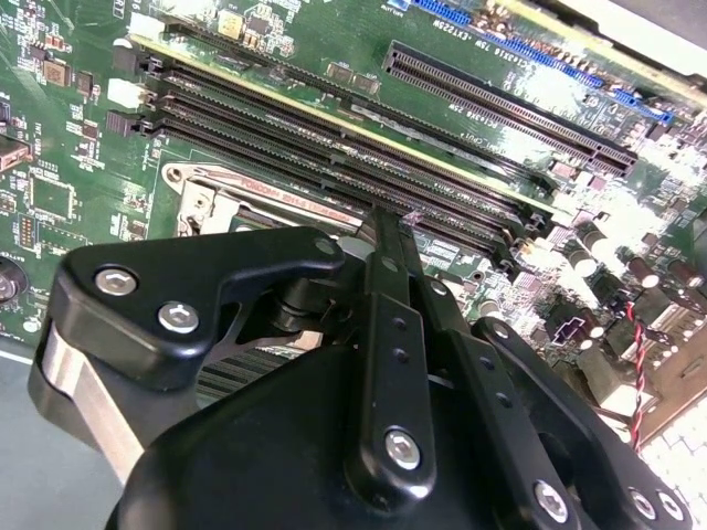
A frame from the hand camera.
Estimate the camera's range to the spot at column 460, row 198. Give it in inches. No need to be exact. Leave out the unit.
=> 6
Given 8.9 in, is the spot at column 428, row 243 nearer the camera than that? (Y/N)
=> Y
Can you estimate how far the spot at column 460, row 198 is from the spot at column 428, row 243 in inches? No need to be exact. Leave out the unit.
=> 1
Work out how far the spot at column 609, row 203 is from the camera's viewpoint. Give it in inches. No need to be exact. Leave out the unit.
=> 6
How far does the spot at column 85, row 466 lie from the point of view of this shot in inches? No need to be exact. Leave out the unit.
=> 7
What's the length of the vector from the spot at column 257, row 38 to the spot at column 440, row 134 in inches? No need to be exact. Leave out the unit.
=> 3
